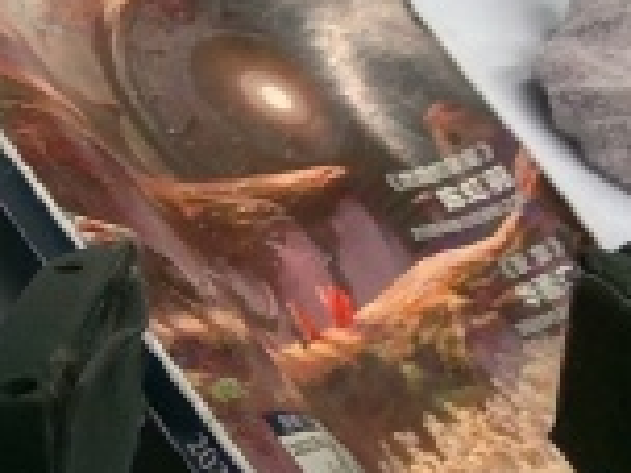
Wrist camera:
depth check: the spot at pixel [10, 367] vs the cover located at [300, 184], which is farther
The cover located at [300, 184]
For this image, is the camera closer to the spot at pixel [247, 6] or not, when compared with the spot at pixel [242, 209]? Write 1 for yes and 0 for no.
0
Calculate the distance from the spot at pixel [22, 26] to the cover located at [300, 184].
~2.8 inches
